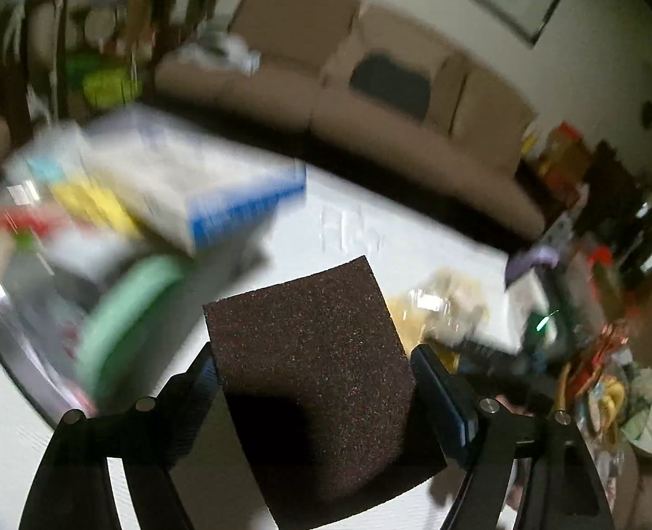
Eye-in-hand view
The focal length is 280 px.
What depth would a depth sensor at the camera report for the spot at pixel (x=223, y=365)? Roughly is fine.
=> around 0.10m
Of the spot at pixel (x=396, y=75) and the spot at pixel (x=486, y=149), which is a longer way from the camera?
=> the spot at pixel (x=486, y=149)
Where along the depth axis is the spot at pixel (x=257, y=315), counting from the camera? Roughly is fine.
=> around 0.11m
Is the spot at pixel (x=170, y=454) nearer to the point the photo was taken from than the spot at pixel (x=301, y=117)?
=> yes
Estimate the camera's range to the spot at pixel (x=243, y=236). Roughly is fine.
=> around 0.31m
